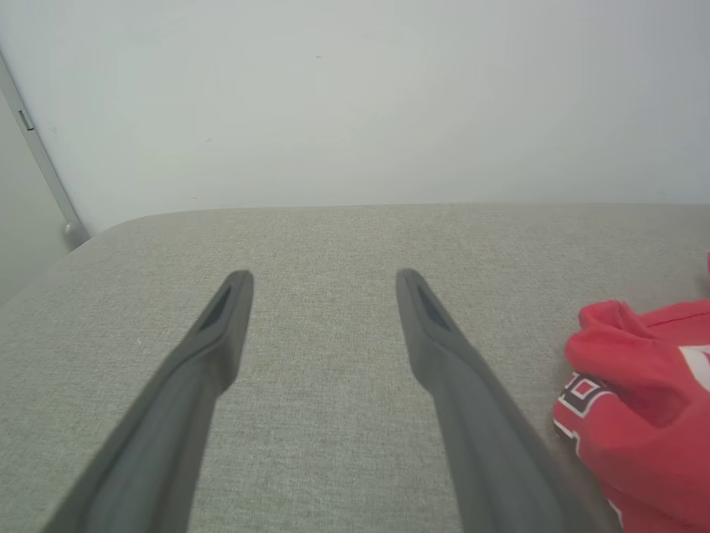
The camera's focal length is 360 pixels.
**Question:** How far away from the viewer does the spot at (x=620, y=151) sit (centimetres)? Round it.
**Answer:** 60 cm

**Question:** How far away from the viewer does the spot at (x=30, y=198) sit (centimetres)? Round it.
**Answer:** 63 cm

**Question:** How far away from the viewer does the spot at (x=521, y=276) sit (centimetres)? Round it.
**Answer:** 31 cm

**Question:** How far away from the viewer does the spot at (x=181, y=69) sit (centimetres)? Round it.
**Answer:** 56 cm

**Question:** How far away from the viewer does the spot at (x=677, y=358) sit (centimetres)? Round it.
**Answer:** 16 cm

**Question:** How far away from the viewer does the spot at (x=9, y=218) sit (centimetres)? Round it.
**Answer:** 59 cm

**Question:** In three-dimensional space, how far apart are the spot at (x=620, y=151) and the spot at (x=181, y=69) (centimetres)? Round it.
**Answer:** 73 cm

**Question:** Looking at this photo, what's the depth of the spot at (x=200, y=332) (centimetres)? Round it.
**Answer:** 8 cm

